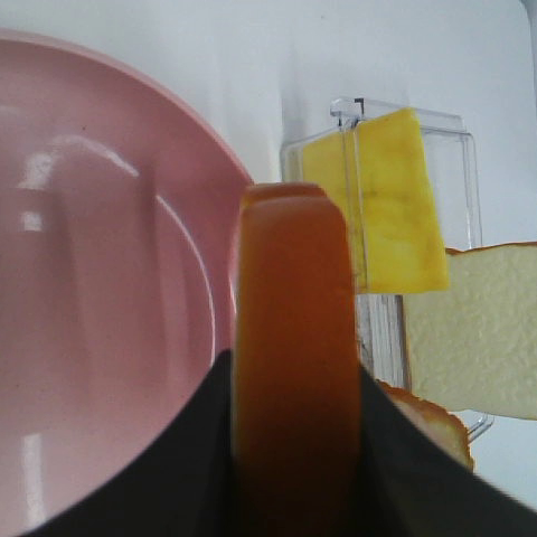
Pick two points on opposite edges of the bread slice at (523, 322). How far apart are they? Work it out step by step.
True span ≈ 10.0 cm
Opposite edges: (523, 244), (523, 417)
Span in pixels = 417 - 244 = 173 px
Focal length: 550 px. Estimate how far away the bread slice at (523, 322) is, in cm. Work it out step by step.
Distance from the camera = focal length × true span / span in pixels = 550 × 10.0 / 173 = 31.8 cm
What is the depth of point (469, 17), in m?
0.48
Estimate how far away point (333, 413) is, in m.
0.08
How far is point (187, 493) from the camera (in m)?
0.07
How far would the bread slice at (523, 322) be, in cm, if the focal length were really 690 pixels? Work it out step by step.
Distance from the camera = focal length × true span / span in pixels = 690 × 10.0 / 173 = 39.9 cm
